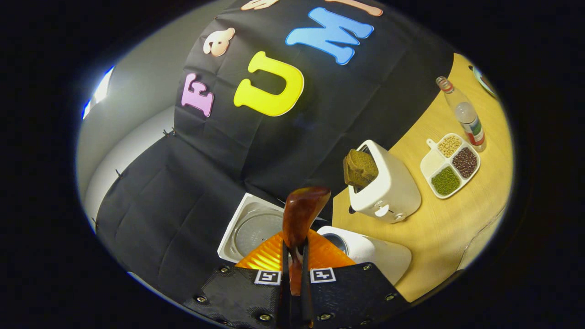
Prompt: From this vantage point, how far off is the spot at pixel [223, 231]? Tell me briefly.
Response: It's roughly 76.4 cm from the lens.

Prompt: the camera and the spot at pixel [248, 271] less than 13 cm apart? Return a boolean.
Response: true

Prompt: Next: the spot at pixel [314, 251] or the spot at pixel [323, 152], which is closer to the camera? Tell me briefly.
Response: Should be the spot at pixel [314, 251].

Prompt: I need to know if the spot at pixel [323, 64] is closer than 100 cm to the camera. Return a boolean.
Response: true

Prompt: What is the distance between the camera and the spot at pixel [227, 217]? Tell me briefly.
Response: 84.3 cm or so.

Prompt: depth of the spot at pixel [275, 158]
Tell me briefly.
Response: That's 81.2 cm.

